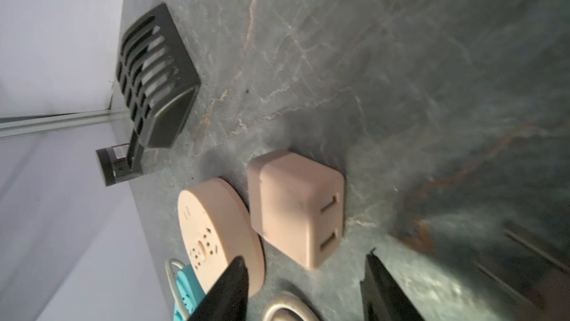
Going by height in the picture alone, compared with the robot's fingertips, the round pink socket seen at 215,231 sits higher.
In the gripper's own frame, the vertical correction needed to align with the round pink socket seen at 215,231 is 38 mm down.
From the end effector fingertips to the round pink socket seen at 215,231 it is 91 mm.
